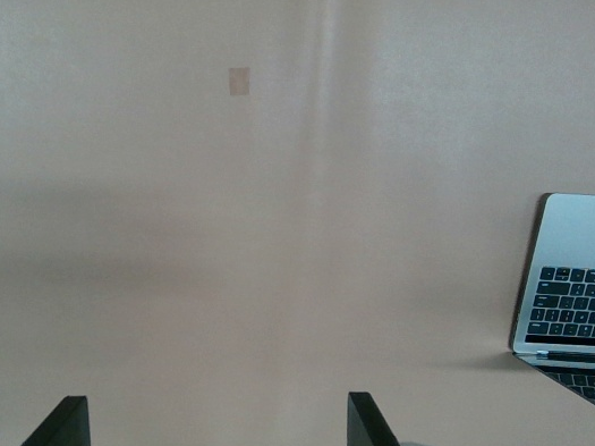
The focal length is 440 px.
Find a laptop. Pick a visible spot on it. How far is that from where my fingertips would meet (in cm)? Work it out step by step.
Where the fingertips would meet: pixel (220, 402), depth ≈ 16.4 cm
Laptop: pixel (560, 319), depth ≈ 55.6 cm
Ahead = object depth - fingertip depth = 55.6 - 16.4 = 39.2 cm
Right of the fingertips ≈ 40.9 cm
Down from the fingertips ≈ 4.4 cm
Total distance = sqrt(ahead^2 + right^2 + down^2) = sqrt(39.2^2 + 40.9^2 + 4.4^2) = 56.8 cm
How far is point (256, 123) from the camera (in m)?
0.500
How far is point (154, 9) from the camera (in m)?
0.471
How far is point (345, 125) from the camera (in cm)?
50.1
